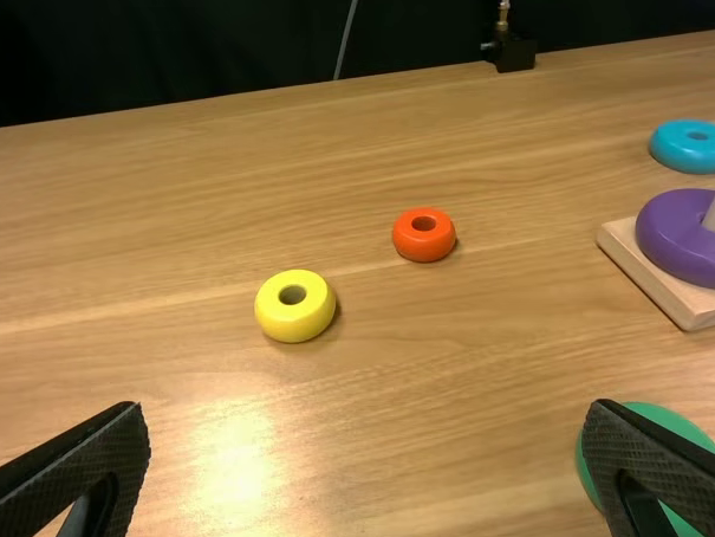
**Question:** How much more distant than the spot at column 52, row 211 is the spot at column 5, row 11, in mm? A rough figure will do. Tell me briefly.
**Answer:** 223 millimeters more distance.

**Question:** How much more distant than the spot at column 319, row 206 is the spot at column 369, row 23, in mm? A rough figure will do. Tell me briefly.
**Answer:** 299 millimeters more distance.

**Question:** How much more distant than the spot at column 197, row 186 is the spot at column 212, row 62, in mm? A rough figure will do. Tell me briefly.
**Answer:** 278 millimeters more distance.

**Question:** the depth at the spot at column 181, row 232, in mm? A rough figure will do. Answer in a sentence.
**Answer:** It's 366 millimeters away.

